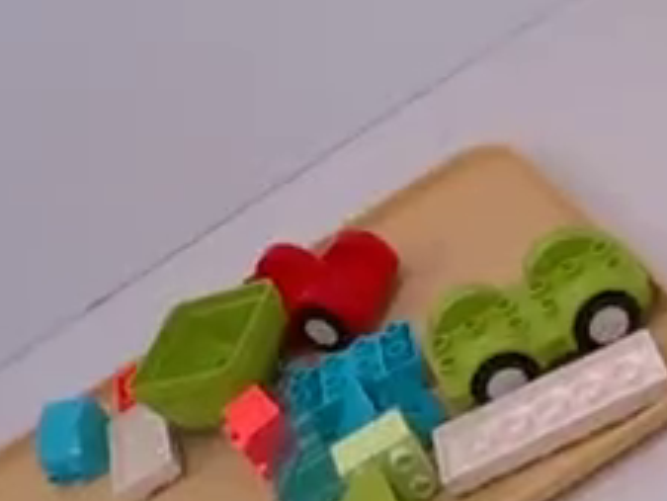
Prompt: Looking at the frame, which way is the car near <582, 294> from the block near <618, 380>, up or down?
Response: up

Prompt: Which horizontal direction must the car itself travel to be centred in the picture?
Response: left

Prompt: Which direction must the block near <618, 380> be moved, horizontally, to be centred in the photograph?
Response: left

